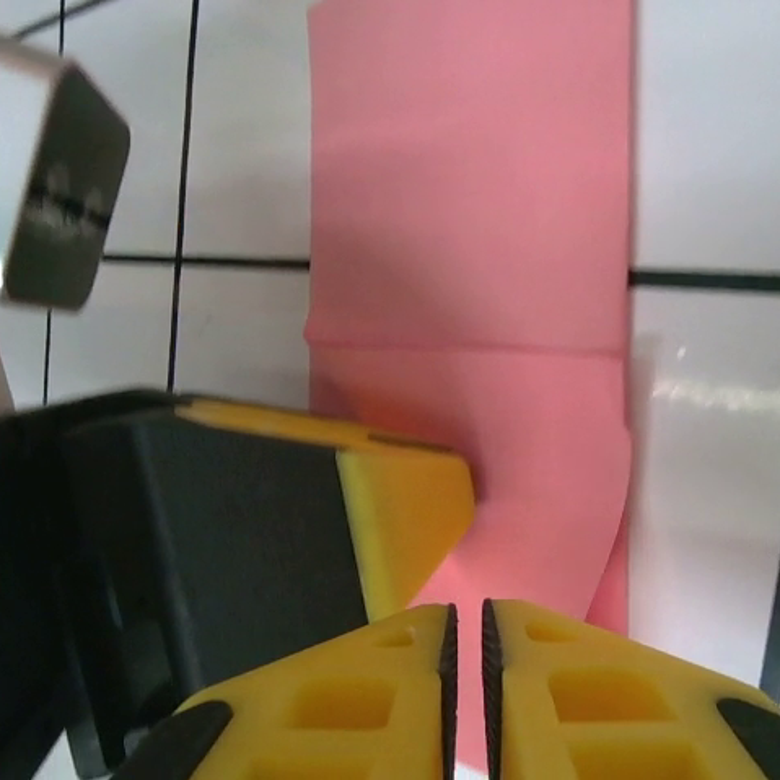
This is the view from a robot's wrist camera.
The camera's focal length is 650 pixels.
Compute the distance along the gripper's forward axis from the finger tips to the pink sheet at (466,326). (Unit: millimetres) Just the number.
76
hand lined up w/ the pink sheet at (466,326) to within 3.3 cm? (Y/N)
Y
